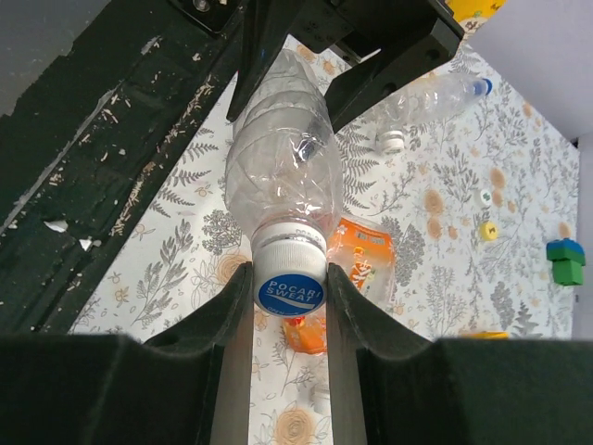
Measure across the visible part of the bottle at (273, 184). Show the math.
True size ≈ 5.6 cm
Edges: (226, 184), (341, 184)
Apparent size = 341 - 226 = 115 px
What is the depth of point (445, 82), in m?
0.584
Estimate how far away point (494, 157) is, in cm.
65.0
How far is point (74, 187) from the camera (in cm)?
33.3
